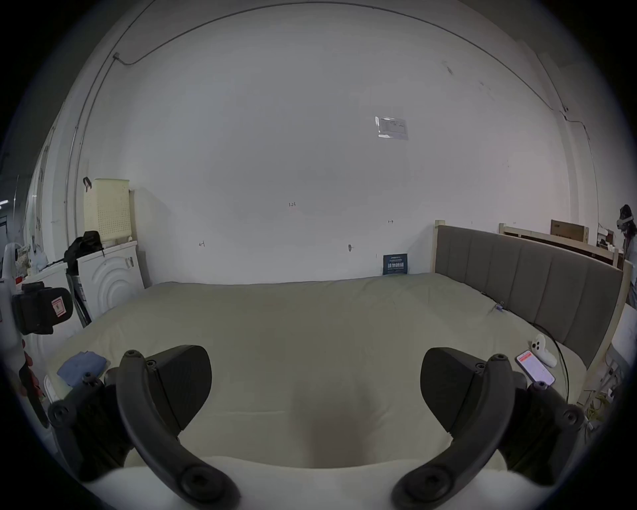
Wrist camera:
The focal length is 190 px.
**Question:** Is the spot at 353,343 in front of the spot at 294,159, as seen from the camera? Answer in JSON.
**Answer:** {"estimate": true}

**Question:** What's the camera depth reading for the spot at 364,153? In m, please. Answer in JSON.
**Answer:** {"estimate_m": 1.028}

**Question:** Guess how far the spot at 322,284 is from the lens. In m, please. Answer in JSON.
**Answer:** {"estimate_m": 1.048}

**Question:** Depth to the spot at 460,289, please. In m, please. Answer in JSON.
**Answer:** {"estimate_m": 0.723}

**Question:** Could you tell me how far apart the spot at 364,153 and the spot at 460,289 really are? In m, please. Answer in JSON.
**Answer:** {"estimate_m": 0.927}

